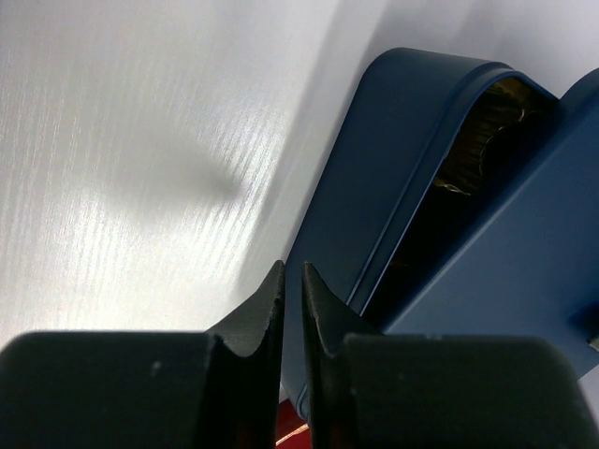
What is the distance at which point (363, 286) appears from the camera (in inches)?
5.87

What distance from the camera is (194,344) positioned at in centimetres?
3.4

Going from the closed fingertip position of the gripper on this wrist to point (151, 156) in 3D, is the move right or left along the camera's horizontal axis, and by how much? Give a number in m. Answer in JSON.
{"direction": "left", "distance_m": 0.055}

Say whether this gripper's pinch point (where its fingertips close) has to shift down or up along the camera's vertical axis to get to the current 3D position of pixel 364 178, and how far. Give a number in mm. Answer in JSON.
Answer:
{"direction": "up", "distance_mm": 39}

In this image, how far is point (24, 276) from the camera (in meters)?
0.142

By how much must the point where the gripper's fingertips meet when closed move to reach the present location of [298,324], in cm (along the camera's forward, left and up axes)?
(3.3, -0.2, -3.0)

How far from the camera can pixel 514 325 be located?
19.4 centimetres

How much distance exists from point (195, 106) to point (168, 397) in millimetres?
129

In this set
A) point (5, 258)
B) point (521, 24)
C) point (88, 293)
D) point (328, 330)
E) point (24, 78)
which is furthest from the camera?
point (521, 24)

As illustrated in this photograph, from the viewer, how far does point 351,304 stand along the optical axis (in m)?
0.153

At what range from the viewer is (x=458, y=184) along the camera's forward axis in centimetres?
16.7

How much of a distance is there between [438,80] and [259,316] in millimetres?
104

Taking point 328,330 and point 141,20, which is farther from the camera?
point 141,20

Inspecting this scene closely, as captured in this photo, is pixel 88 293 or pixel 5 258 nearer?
pixel 5 258

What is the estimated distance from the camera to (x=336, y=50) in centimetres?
15.6

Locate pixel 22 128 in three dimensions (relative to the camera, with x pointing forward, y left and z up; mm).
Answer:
(120, 92, 32)

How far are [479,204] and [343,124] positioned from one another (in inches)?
2.71

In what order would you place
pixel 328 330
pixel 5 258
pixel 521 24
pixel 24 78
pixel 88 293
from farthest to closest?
1. pixel 521 24
2. pixel 88 293
3. pixel 5 258
4. pixel 24 78
5. pixel 328 330

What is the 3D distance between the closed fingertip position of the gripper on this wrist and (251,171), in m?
0.049

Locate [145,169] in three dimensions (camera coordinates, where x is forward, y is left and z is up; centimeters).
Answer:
(14.3, 6.1, 2.2)

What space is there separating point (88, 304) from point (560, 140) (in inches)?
8.05

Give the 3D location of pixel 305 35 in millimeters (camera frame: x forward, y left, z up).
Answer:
(147, -2, 77)

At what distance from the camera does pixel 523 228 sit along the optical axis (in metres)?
0.158

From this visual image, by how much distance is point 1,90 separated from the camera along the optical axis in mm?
113

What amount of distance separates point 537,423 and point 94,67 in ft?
0.473

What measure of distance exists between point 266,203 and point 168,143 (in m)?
0.053

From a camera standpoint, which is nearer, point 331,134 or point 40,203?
point 40,203
